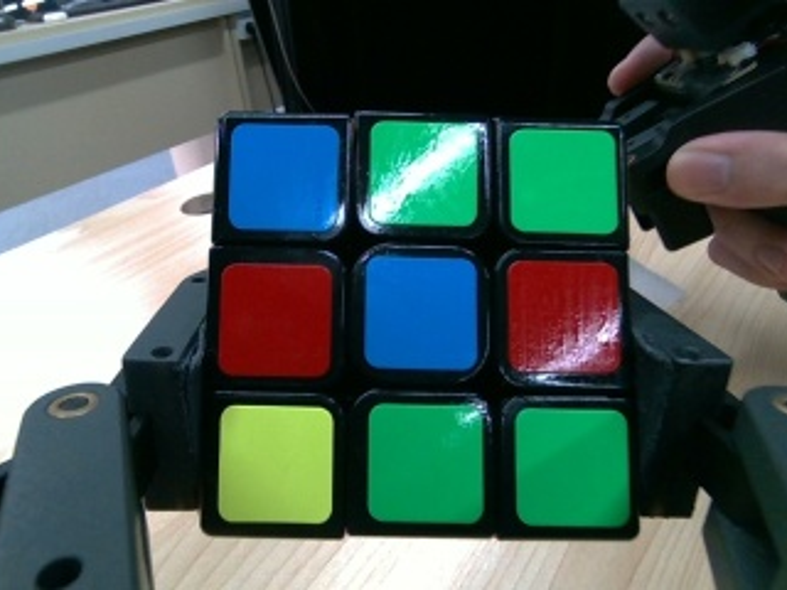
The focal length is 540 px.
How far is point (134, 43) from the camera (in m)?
1.554
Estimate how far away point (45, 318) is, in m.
0.351
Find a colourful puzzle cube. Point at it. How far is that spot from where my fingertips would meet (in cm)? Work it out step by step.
Where the fingertips would meet: pixel (388, 304), depth ≈ 11.2 cm
Colourful puzzle cube: pixel (424, 328), depth ≈ 7.7 cm
Ahead = object depth − fingertip depth = 7.7 − 11.2 = -3.5 cm
Right of the fingertips ≈ 0.2 cm
Down from the fingertips ≈ 0.3 cm
Distance = √(ahead² + right² + down²) = √((-3.5)² + 0.2² + 0.3²) = 3.5 cm
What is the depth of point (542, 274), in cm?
7.8
